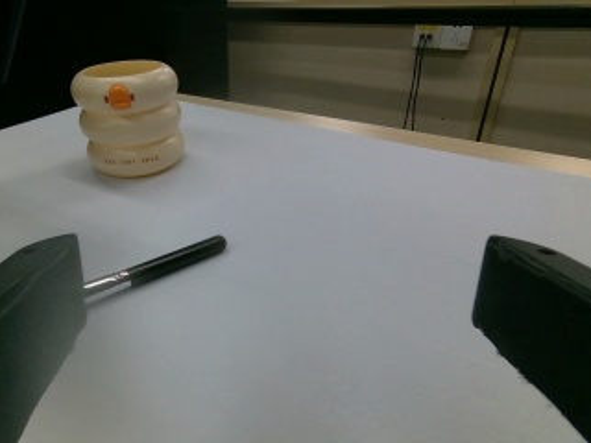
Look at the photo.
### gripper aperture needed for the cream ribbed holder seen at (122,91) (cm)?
9.6

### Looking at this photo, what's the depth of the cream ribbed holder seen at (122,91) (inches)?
13.9

